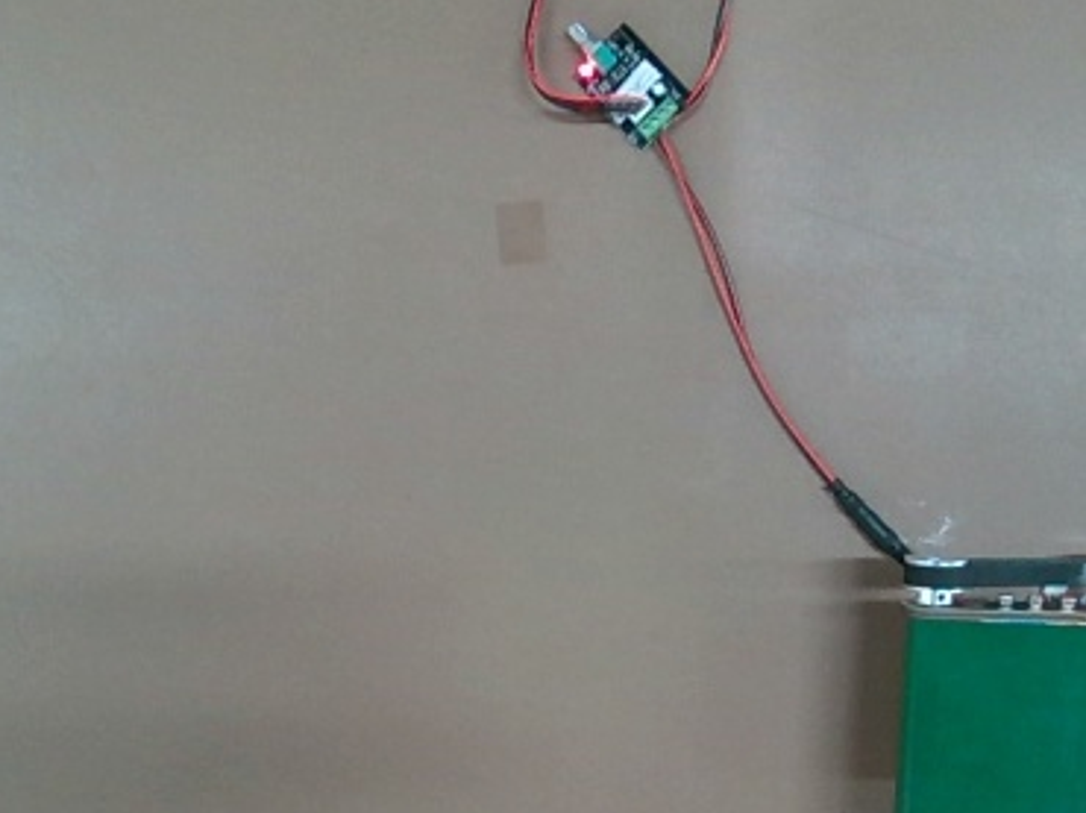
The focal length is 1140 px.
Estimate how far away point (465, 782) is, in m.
0.607
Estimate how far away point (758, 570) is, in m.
0.586
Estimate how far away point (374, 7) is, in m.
0.552
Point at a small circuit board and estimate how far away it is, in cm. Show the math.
Pixel: (620, 66)
Opposite edges: (574, 24), (668, 125)
Size in the image = √((668 - 574)² + (125 - 24)²) = 138 px
Actual size ≈ 6.7 cm
Distance = focal length × actual size / size in the image = 1140 × 6.7 / 138 = 55.3 cm
